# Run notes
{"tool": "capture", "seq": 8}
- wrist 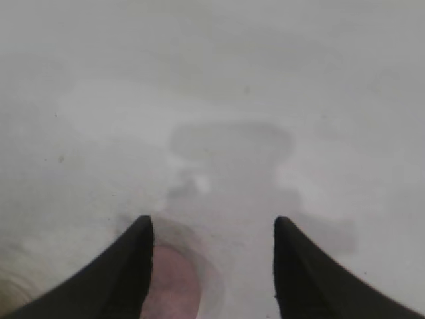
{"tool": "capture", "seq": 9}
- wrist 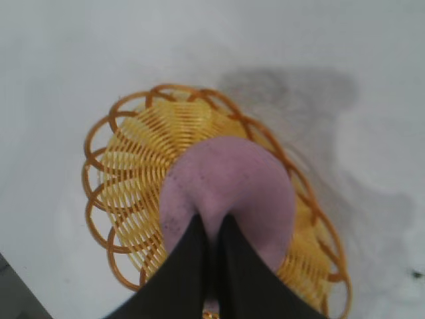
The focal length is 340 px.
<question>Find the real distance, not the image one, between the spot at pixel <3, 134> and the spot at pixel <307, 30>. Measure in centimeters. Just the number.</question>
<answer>24.1</answer>
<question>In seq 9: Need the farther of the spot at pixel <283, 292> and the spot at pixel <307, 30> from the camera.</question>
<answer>spot at pixel <307, 30></answer>
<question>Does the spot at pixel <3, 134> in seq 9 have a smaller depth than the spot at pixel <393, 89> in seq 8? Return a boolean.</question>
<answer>false</answer>
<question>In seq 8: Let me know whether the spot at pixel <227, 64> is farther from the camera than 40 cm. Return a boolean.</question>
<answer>false</answer>
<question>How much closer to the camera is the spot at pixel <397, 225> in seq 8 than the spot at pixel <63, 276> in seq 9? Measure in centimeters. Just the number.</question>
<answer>4.6</answer>
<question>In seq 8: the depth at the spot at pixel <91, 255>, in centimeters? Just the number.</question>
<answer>24.4</answer>
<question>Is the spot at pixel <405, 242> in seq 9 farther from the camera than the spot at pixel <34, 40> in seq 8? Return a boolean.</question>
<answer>false</answer>
